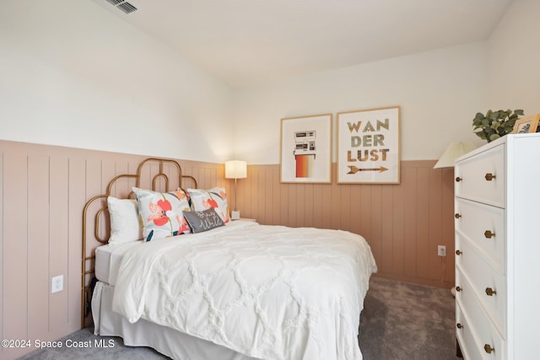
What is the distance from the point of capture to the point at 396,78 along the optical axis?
9.79ft

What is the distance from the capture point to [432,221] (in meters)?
2.82

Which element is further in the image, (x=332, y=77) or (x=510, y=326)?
(x=332, y=77)

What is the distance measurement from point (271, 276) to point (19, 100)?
199 cm

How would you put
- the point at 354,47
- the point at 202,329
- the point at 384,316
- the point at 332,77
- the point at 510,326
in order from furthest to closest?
the point at 332,77 > the point at 354,47 > the point at 384,316 > the point at 202,329 > the point at 510,326

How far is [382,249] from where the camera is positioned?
3.04 m

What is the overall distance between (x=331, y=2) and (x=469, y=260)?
213 cm

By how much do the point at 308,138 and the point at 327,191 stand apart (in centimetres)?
78

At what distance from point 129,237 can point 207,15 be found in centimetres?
204

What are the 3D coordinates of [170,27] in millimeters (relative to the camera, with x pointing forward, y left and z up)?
(2406, 970, 1481)

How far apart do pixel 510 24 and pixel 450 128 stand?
100 centimetres

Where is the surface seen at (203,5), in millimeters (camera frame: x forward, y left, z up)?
(2088, 557, 1470)

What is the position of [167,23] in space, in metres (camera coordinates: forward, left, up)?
(2.34, 0.97, 1.48)

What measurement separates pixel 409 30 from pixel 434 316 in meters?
2.66

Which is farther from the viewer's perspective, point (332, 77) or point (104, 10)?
point (332, 77)

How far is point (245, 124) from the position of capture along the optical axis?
3.87 metres

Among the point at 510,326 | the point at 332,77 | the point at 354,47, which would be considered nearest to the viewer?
the point at 510,326

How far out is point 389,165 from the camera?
2988 mm

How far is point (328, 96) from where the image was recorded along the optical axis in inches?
131

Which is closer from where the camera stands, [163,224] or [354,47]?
[163,224]

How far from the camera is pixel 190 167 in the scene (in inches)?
121

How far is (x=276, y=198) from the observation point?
11.9 feet

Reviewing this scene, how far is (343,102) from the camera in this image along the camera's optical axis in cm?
325
